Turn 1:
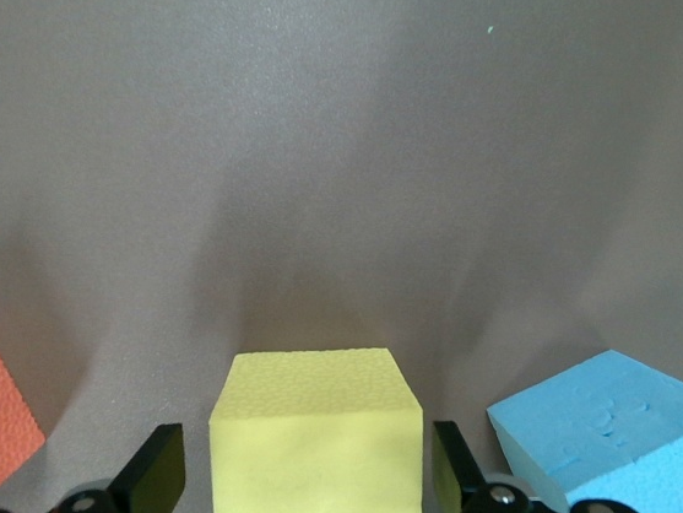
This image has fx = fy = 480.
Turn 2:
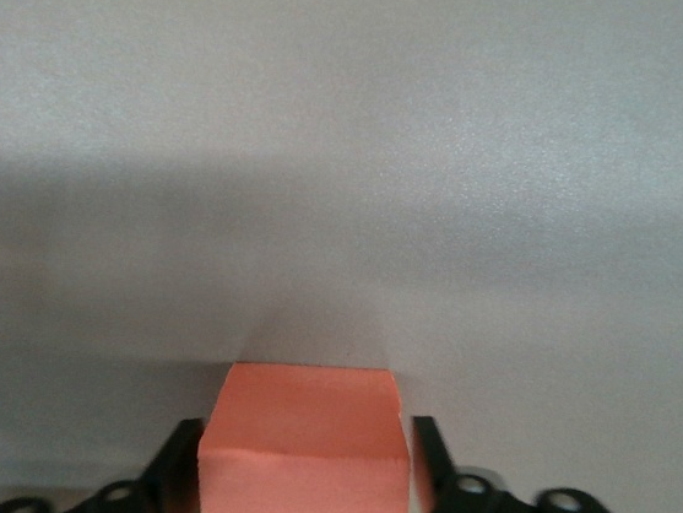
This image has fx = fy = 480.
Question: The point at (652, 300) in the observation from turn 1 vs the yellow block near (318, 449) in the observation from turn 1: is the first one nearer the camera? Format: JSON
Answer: {"value": false}

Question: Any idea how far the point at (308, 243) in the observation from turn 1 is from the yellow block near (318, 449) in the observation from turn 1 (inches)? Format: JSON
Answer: {"value_in": 3.1}

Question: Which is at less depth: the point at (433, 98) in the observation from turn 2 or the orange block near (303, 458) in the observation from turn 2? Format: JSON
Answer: {"value": "orange block near (303, 458) in the observation from turn 2"}

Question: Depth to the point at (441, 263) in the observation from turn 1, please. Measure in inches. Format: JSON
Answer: {"value_in": 7.4}

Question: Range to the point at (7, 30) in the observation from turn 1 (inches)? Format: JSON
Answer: {"value_in": 6.5}

